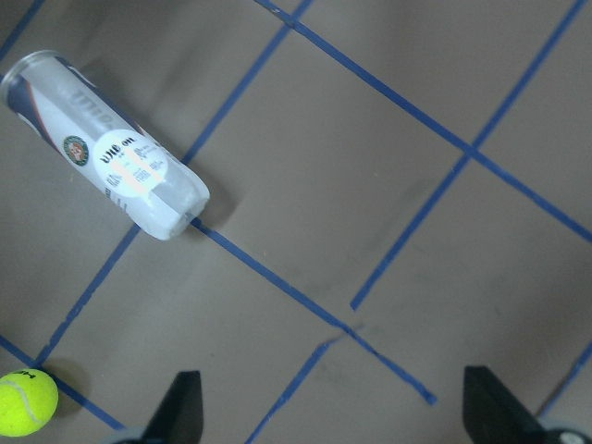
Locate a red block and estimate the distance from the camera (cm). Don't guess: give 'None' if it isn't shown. None
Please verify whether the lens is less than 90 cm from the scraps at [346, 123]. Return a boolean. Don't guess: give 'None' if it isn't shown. None
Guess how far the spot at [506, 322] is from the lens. 46.5 cm
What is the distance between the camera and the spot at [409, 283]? 46.6 cm
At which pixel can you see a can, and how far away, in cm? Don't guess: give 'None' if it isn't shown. [106, 157], 39.5 cm
